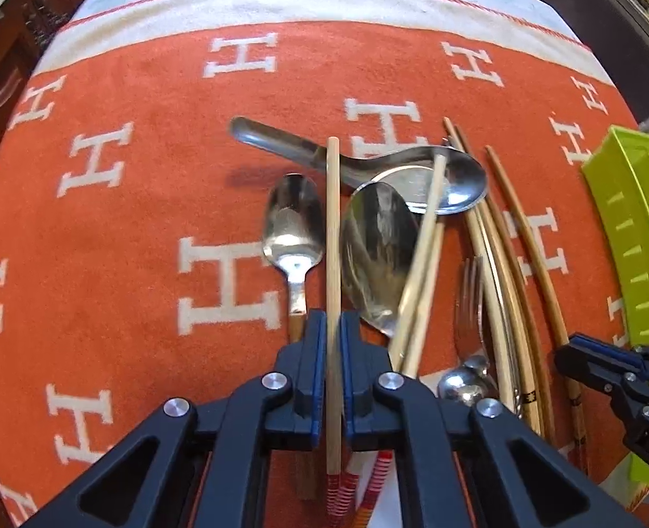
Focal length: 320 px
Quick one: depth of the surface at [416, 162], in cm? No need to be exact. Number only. 15
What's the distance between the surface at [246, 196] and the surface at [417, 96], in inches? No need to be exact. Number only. 5
